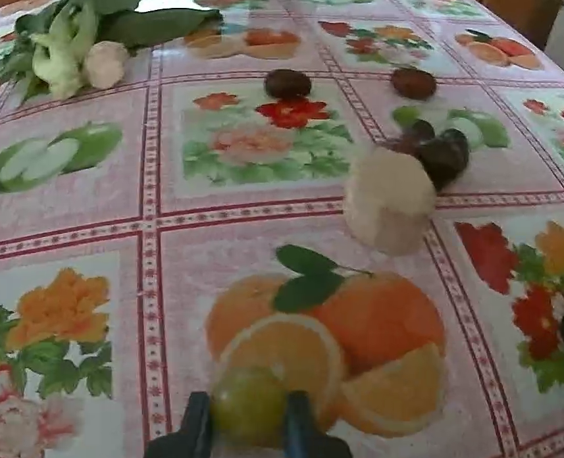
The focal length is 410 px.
(1) How far is point [234, 388] from me, looking through this camera in inches?
Solution: 4.1 inches.
(2) hey which is further back, point [548, 330] or point [421, 77]
Solution: Point [421, 77].
(3) What's the camera depth reading for point [156, 184] in inches?
Solution: 7.2 inches.
(4) Estimate depth: point [4, 159]. (Unit: inches)
Solution: 7.6 inches.
